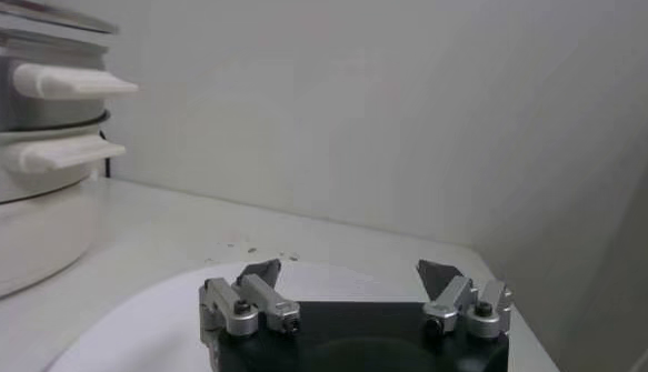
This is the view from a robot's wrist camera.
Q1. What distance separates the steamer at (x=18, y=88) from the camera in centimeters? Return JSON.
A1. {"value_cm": 27.8}

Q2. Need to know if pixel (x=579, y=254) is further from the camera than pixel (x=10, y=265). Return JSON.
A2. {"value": true}

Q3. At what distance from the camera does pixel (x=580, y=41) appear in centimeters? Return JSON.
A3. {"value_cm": 50.2}

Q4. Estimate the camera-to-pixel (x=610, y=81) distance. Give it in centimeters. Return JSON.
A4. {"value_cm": 51.0}

